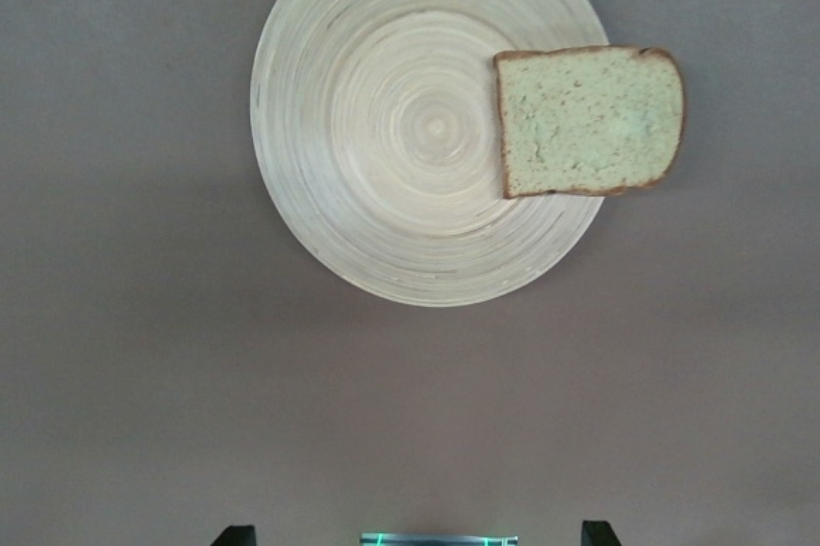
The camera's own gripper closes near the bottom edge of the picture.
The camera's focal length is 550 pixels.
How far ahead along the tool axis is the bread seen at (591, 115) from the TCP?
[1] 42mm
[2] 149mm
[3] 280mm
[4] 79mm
3

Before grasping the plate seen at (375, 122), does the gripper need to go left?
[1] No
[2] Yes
2

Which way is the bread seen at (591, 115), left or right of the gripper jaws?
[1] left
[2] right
2

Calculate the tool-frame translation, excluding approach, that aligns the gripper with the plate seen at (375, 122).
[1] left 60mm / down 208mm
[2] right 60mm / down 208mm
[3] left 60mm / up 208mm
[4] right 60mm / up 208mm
3

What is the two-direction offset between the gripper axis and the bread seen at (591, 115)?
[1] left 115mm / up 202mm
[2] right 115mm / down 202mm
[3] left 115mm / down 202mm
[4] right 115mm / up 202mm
4

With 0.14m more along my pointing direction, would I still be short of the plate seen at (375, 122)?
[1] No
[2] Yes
2

